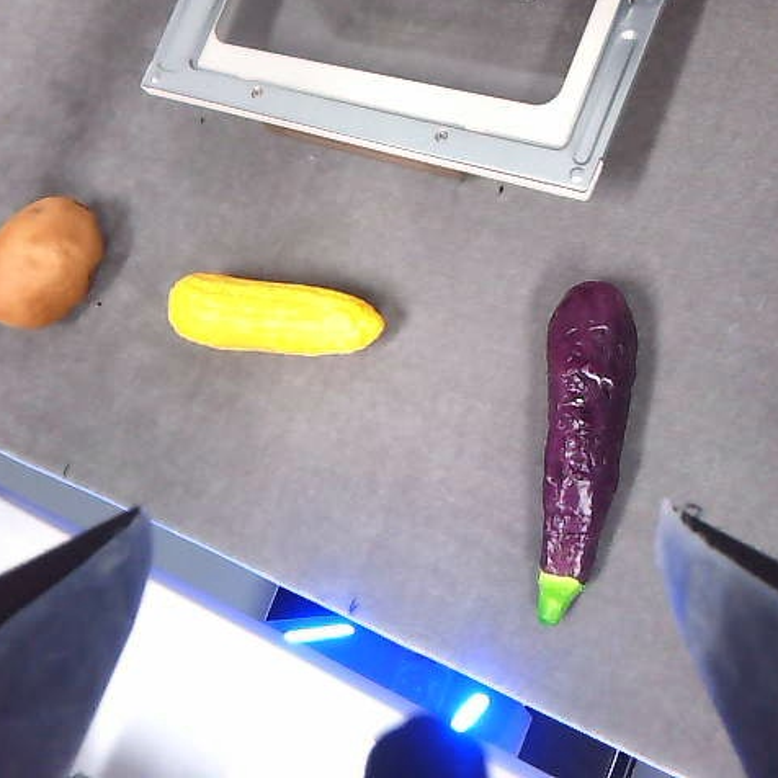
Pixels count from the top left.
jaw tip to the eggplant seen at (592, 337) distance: 235 millimeters
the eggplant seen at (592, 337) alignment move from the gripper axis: right by 84 millimeters, then down by 33 millimeters
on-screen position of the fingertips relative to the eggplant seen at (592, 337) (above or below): below
